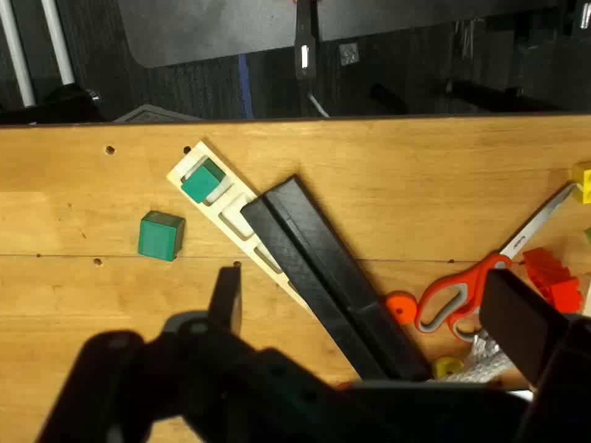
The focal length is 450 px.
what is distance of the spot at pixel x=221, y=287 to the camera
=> 13.9 centimeters
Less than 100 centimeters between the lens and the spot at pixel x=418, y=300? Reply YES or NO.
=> YES
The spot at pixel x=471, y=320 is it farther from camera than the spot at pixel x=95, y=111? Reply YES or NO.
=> NO
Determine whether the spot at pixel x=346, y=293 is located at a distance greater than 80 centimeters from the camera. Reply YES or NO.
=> NO
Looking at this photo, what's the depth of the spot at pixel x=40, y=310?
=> 53.2 centimeters
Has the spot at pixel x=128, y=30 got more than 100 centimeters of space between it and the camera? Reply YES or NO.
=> NO
